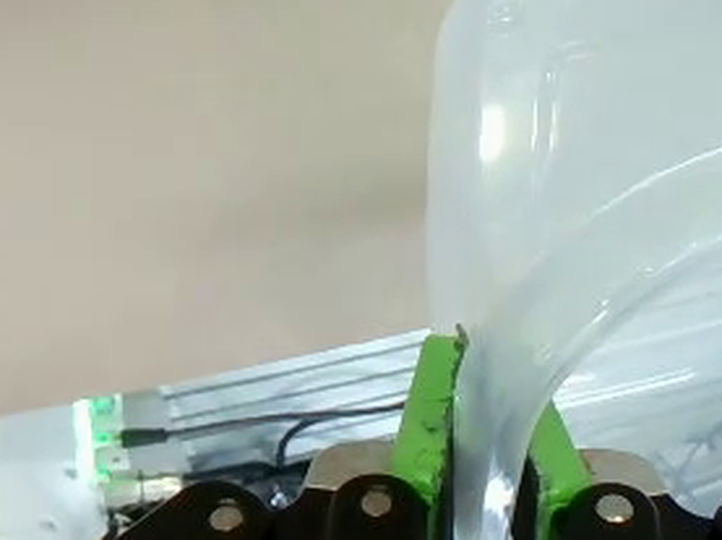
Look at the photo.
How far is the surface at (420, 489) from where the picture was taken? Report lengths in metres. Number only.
0.118
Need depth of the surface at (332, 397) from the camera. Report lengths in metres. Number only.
0.754
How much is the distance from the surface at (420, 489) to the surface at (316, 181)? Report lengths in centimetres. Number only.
28.4
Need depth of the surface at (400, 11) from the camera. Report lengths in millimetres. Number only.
341
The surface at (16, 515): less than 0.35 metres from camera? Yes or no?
No
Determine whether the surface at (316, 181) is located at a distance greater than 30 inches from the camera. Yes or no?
No
